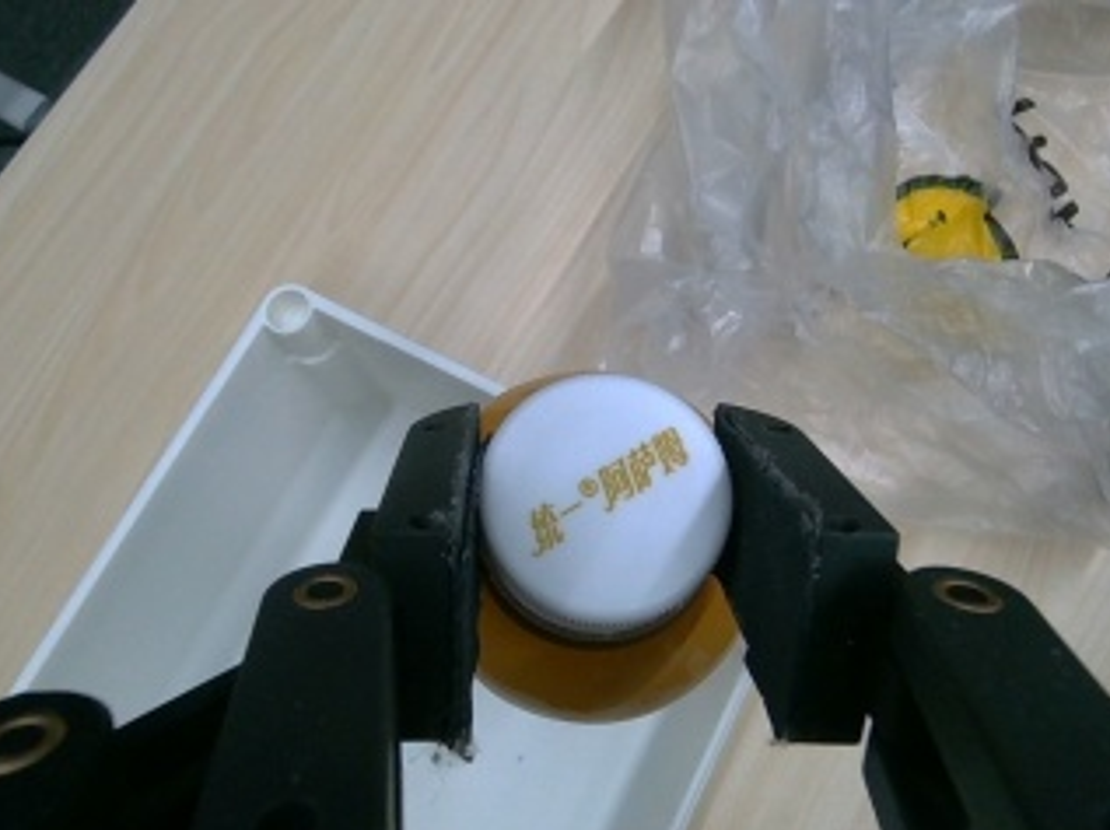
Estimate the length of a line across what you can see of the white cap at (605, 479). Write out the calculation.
Physical size ≈ 3.2 cm
Edge pixels: (605, 376), (605, 635)
Size in the image = 635 - 376 = 259 px
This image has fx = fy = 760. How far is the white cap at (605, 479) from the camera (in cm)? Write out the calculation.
Depth = focal length * physical size / size in the image = 760 * 3.2 / 259 = 9.4 cm
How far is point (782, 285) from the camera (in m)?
0.278
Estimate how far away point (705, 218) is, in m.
0.292
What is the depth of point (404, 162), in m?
0.373
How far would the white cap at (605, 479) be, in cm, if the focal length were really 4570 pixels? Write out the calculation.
Depth = focal length * physical size / size in the image = 4570 * 3.2 / 259 = 56.5 cm
